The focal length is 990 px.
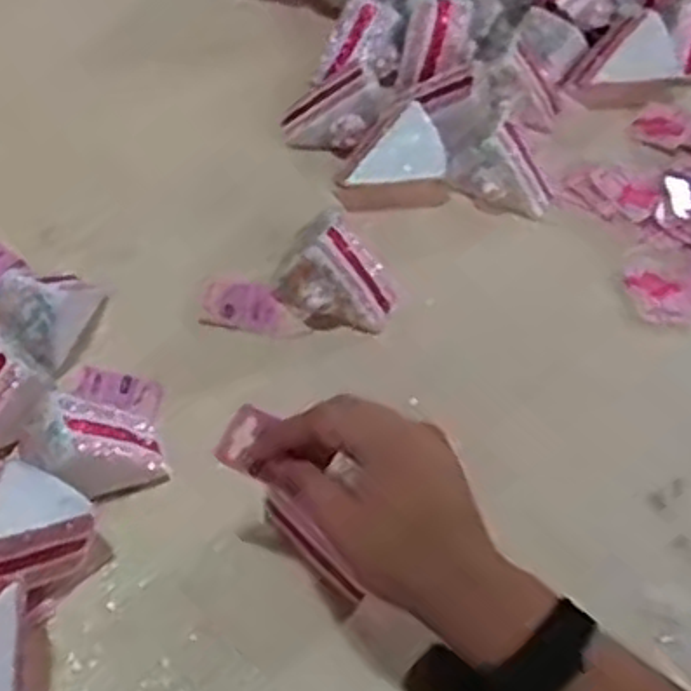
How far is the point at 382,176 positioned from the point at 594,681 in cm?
45.4

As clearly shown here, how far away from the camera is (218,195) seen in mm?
822

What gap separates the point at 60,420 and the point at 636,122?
2.096ft

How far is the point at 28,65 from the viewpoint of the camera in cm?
79.3

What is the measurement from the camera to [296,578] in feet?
2.082

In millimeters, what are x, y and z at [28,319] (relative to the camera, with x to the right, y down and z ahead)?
(-218, -18, 659)

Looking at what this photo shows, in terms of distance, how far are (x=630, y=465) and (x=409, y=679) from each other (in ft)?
0.916

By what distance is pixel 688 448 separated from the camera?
2.489 feet

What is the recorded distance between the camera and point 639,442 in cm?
76.0

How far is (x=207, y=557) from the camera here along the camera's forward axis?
634mm

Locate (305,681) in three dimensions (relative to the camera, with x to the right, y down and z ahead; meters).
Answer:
(-0.026, 0.202, 0.600)

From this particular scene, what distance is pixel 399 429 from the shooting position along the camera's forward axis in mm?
517

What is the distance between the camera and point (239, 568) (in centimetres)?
63.4

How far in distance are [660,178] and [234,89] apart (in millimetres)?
384

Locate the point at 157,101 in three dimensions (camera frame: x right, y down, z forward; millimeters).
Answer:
(-152, -196, 789)

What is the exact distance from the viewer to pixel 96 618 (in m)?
0.589

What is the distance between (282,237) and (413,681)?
41.0cm
